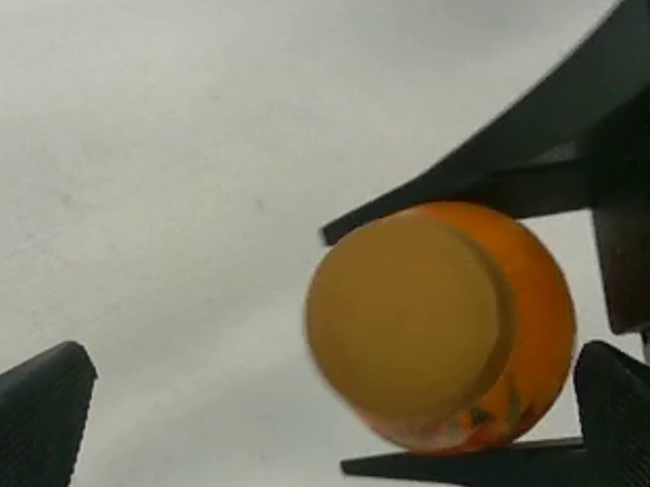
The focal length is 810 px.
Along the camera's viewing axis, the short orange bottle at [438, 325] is 0.15 m out.
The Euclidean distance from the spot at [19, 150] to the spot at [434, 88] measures 0.26 m.
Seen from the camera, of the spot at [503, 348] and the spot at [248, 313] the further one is the spot at [248, 313].
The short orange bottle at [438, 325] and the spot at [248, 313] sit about 0.29 m from each other.
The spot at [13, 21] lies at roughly 0.42 m from the camera.
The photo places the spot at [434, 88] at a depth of 0.53 m.
